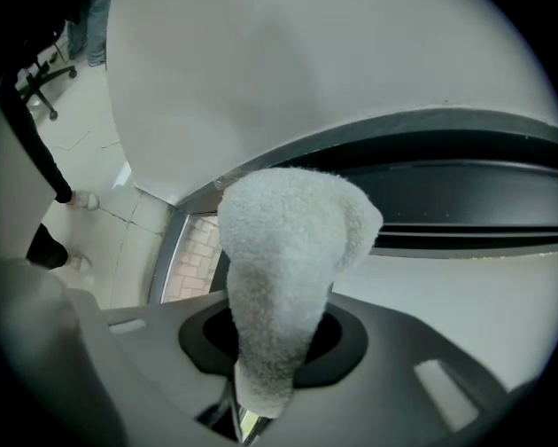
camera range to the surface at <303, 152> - 0.109 meters
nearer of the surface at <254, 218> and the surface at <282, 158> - the surface at <254, 218>
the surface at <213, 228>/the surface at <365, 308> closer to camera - the surface at <365, 308>
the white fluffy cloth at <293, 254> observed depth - 0.058 meters
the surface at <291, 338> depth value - 0.057 meters
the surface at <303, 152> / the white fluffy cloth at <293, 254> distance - 0.092 meters
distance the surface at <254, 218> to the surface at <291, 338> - 0.065 meters
